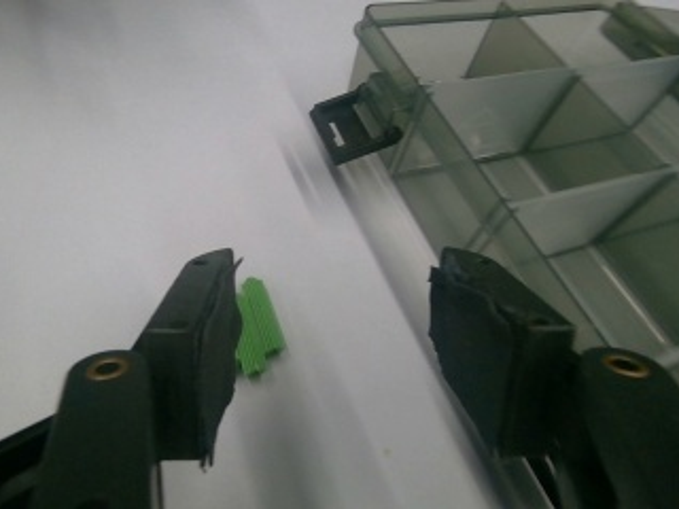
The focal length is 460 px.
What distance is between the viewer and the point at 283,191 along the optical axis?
0.559 ft

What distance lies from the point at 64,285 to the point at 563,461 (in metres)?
0.13

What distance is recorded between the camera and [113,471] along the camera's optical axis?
4.7 cm

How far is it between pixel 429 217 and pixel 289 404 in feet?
0.26

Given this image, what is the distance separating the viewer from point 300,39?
0.742 feet

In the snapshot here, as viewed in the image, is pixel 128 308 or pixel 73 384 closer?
pixel 73 384

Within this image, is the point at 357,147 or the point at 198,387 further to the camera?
the point at 357,147

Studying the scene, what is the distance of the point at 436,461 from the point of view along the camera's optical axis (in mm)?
129

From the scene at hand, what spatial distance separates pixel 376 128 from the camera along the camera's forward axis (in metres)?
0.16

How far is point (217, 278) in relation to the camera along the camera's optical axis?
0.08 metres

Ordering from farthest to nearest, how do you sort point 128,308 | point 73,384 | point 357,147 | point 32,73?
point 32,73, point 357,147, point 128,308, point 73,384

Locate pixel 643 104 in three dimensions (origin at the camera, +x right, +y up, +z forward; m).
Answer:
(0.130, 0.065, 0.210)

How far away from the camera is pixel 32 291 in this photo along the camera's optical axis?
13.0 cm

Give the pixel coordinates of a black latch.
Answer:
[351, 126]

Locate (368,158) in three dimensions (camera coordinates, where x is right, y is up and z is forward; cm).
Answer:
(1.1, 3.9, 18.8)

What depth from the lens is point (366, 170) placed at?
184 mm

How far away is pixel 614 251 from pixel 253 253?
0.13 meters

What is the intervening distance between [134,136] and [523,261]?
14.3 centimetres
